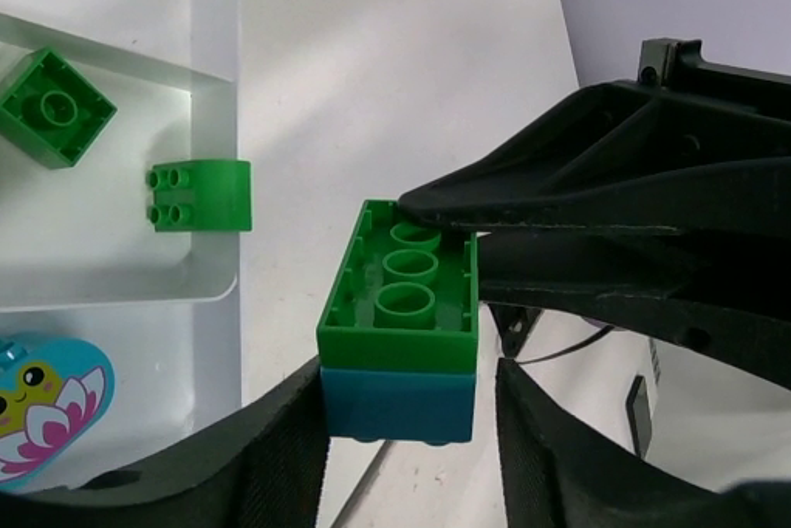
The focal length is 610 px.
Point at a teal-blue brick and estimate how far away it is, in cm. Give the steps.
Location: (398, 403)
Opposite edges: (324, 403), (472, 409)
Apparent size = √((472 − 324)² + (409 − 403)²) = 148 px
Real size ≈ 3.1 cm
Depth = focal length × real size / apparent size = 610 × 3.1 / 148 = 12.8 cm
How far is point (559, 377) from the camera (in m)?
0.740
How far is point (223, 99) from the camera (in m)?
0.286
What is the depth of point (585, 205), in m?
0.148
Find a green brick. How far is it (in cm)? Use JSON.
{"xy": [401, 299], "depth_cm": 13.0}
